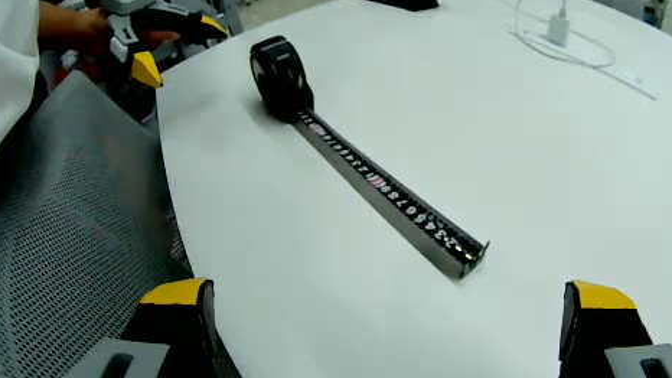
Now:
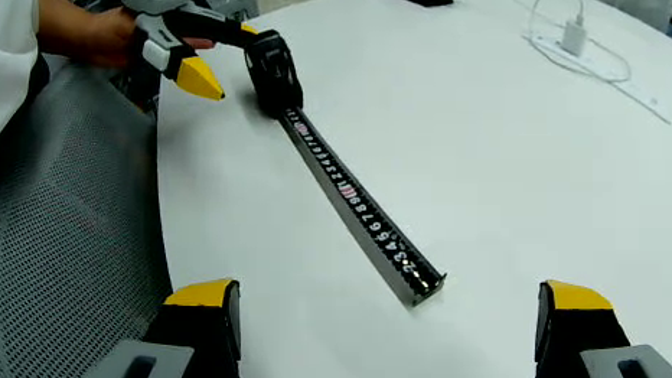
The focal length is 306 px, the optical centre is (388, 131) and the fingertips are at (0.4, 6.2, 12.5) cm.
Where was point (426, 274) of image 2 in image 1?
[468, 246]
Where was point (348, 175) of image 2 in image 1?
[374, 167]
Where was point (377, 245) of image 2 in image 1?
[416, 227]
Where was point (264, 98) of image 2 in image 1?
[273, 104]
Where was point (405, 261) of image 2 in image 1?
[446, 238]
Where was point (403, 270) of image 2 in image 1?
[445, 246]
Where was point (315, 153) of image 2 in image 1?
[336, 150]
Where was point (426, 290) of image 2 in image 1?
[471, 261]
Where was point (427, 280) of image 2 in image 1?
[470, 252]
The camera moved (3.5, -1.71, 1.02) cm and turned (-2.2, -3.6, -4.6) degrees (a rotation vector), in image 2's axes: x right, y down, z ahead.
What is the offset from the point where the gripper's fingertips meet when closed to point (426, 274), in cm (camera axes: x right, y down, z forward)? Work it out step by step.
Match in image 1: (468, 246)
Lens distortion: small
Corrected for the turn = (468, 246) rotated by (2.2, 3.6, 4.6) degrees = (478, 241)
Shift in x = 478 − 426 = 52 px
Pixels from centre = 478 − 388 = 90 px
Depth = (focal length × move right − pixels from centre × move ahead) / shift = (306 × 3.5 − 90 × 1.02) / 52 = (1071 − 91.8) / 52 = 979.2 / 52 = 18.8 cm
Right of the camera ≈ 2.5 cm
Down from the camera ≈ 9.5 cm
Offset = (right, down, depth) − fingertips = (2.5, 9.5, 18.8) − (0.4, 6.2, 12.5) = (2.1, 3.3, 6.3) cm
Is that point where the fingertips would close? no
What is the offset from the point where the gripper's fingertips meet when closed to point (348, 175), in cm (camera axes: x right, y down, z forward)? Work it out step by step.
Match in image 1: (374, 167)
Lens distortion: small
Corrected for the turn = (374, 167) rotated by (2.2, 3.6, 4.6) degrees = (391, 155)
Shift in x = 391 − 348 = 43 px
Pixels from centre = 391 − 388 = 3 px
Depth = (focal length × move right − pixels from centre × move ahead) / shift = (306 × 3.5 − 3 × 1.02) / 43 = (1071 − 3.06) / 43 = 1067.94 / 43 = 24.8 cm
Right of the camera = (x − centre x) × depth / focal length = (348 − 388) × 24.8 / 306 = -3.2 cm
Down from the camera = (y − centre y) × depth / focal length = (175 − 131) × 24.8 / 306 = 3.6 cm
Offset = (right, down, depth) − fingertips = (-3.2, 3.6, 24.8) − (0.4, 6.2, 12.5) = (-3.6, -2.6, 12.3) cm
Is that point where the fingertips would close? no
